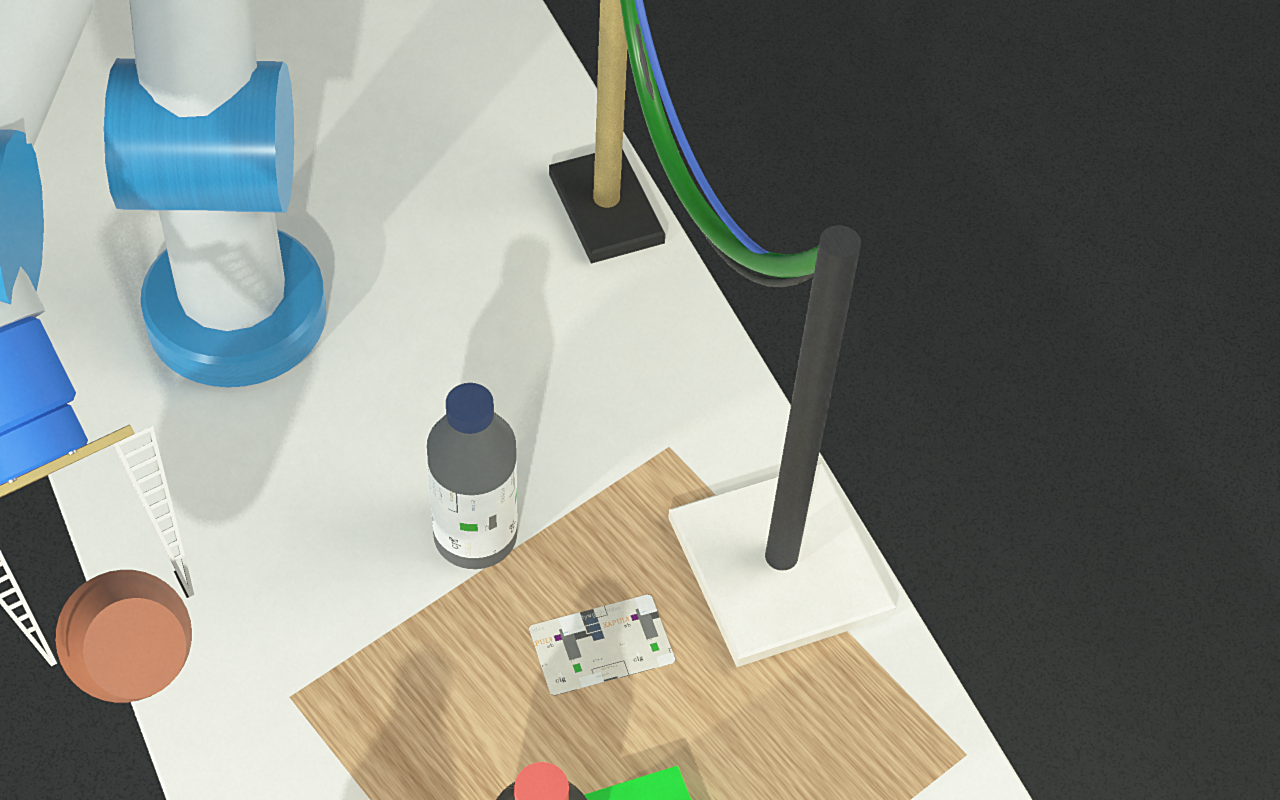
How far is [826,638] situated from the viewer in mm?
1400

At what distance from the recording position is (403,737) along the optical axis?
1.35 m

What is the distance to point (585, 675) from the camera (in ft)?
4.51

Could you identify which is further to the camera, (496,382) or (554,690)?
(496,382)

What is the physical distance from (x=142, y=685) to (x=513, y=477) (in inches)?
13.16

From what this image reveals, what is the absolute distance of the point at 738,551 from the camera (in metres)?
1.42

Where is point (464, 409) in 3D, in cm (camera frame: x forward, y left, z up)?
(130.5, 10.9, -0.6)

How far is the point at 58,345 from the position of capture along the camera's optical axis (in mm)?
1512

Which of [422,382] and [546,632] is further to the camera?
[422,382]

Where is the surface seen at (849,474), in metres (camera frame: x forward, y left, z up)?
(2.380, -0.237, -0.084)

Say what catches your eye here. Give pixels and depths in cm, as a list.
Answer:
- bottle (472, 480): 133.0 cm
- cup (123, 636): 109.4 cm

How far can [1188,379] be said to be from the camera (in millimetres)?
2477

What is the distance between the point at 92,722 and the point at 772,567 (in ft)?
3.35

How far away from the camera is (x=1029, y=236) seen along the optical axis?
8.509 feet

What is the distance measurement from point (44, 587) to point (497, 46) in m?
0.90

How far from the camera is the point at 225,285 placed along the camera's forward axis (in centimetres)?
144.2

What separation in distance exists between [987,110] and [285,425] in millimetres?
1470
